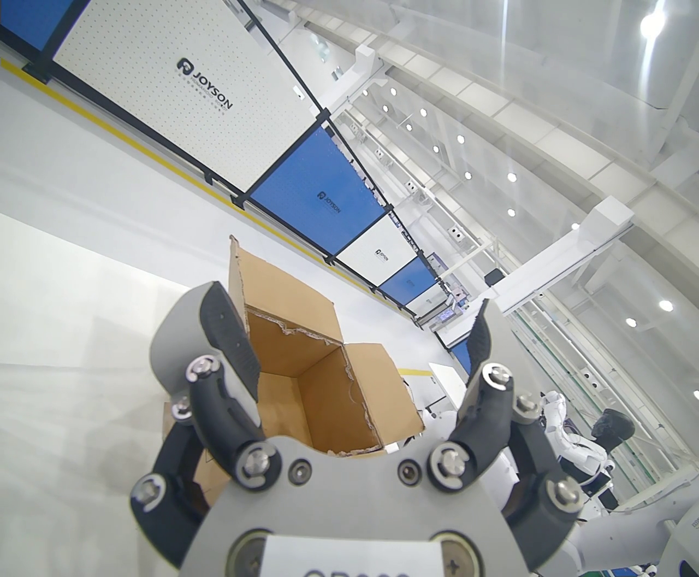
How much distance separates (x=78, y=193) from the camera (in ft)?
3.568

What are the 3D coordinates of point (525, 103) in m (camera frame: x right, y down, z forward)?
(4.518, -4.963, 6.619)

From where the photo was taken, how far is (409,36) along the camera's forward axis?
8100 mm

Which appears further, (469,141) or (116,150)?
(469,141)

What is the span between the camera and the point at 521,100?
21.928ft

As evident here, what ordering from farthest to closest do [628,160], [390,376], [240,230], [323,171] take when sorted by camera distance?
1. [628,160]
2. [323,171]
3. [240,230]
4. [390,376]

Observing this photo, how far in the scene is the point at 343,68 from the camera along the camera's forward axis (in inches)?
343.86

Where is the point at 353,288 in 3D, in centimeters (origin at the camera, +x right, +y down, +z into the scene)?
(-3.9, -0.1, 374.1)

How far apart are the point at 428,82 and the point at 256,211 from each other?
8.693m

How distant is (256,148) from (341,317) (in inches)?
68.24

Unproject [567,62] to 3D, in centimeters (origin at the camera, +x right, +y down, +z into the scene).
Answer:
(472.8, -510.3, 524.9)

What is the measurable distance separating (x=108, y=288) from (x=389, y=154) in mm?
9615

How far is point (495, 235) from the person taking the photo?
8.080 m

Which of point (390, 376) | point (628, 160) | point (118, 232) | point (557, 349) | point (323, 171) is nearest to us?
point (390, 376)

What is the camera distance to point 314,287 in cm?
266.6

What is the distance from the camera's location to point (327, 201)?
278.3cm

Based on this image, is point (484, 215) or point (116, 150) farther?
point (484, 215)

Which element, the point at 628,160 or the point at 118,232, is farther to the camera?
the point at 628,160

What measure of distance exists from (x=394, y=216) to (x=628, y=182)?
6.010m

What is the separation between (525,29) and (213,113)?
7782 mm

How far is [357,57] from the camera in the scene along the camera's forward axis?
843.7 cm

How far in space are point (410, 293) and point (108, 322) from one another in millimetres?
4939

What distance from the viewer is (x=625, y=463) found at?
232.65 inches
